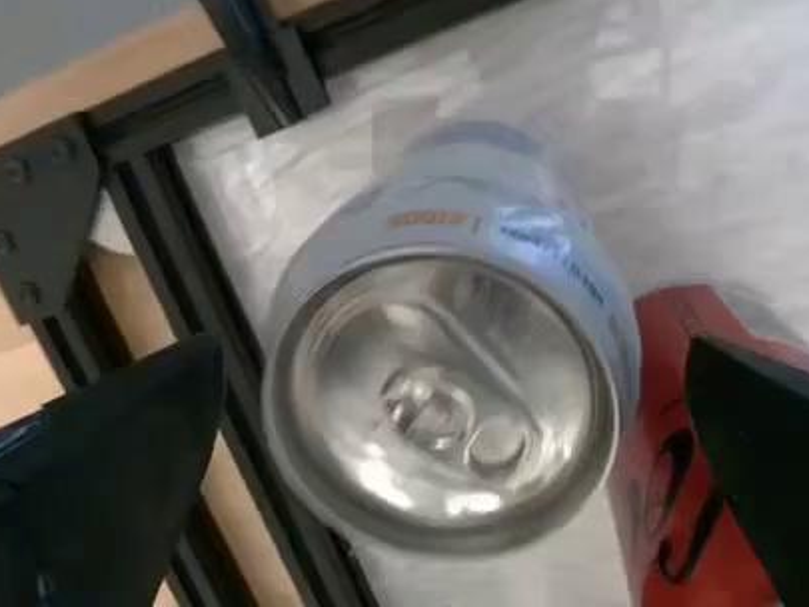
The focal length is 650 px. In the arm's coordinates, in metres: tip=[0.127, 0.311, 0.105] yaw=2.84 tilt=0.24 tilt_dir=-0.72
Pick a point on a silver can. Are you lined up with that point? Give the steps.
Silver can: pixel (446, 358)
Spot straight below the gripper: (437, 366)
Offset right in the image ≈ 0.002 m
Offset up in the image ≈ 0.004 m
Image right, in the arm's axes = (cos(yaw), sin(yaw)) = (cos(2.84), sin(2.84)) = (-0.955, 0.297)
Image up, in the arm's axes = (-sin(yaw), cos(yaw)) = (-0.297, -0.955)
Move = offset right * image right + offset up * image up = 0.002 * (-0.955, 0.297) + 0.004 * (-0.297, -0.955) = (-0.003, -0.003) m
Target = tip + move = (0.127, 0.311) + (-0.003, -0.003) = (0.124, 0.308) m
Length of the move = sqrt((-0.003)^2 + (-0.003)^2) = 0.004 m
Lined up (within 0.02 m)? 0.004 < 0.02, so yes
